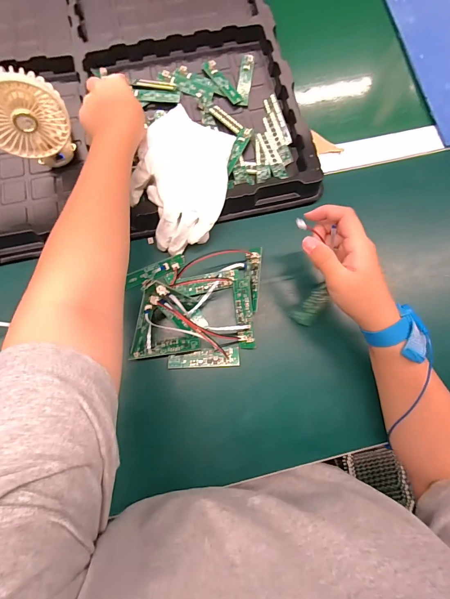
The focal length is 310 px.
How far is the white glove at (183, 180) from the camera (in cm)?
38.9
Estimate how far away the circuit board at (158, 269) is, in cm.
38.6
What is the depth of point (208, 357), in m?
0.359
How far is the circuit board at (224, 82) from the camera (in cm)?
43.9
